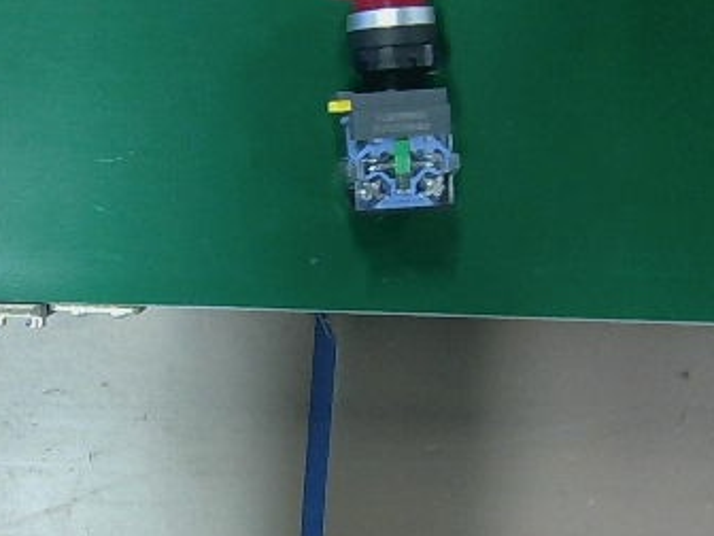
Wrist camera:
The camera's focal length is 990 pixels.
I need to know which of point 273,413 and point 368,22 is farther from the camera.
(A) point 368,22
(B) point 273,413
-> (B)
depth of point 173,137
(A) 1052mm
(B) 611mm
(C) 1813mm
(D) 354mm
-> (D)
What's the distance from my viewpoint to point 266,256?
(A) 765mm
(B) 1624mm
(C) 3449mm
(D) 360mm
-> (D)
